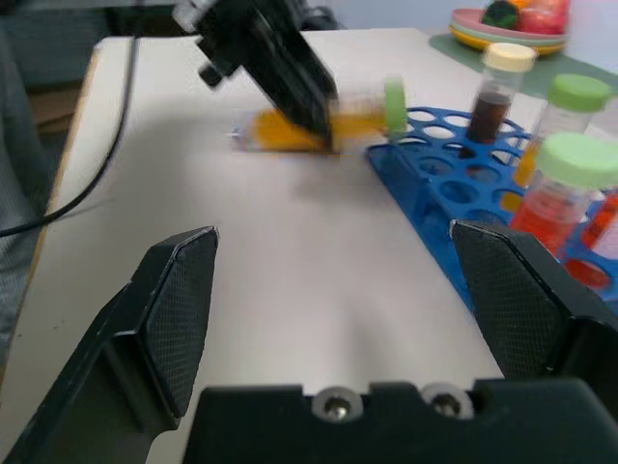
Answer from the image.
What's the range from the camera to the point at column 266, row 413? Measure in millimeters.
49
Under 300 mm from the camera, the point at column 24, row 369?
yes
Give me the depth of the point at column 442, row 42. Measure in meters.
0.695
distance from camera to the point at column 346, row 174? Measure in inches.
13.7
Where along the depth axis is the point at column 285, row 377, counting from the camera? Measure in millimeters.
198
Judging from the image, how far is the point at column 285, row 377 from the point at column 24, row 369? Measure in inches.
5.3
